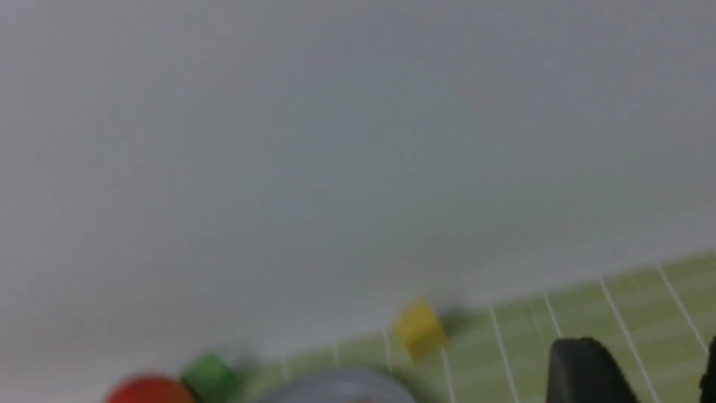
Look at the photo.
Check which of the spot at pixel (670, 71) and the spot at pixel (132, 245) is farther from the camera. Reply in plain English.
The spot at pixel (132, 245), by depth.
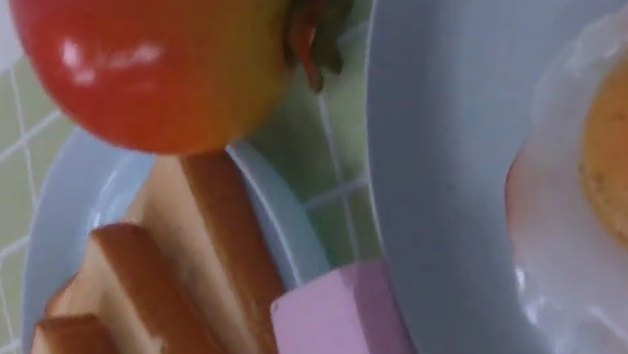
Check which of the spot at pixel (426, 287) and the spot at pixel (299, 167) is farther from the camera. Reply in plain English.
The spot at pixel (299, 167), by depth.
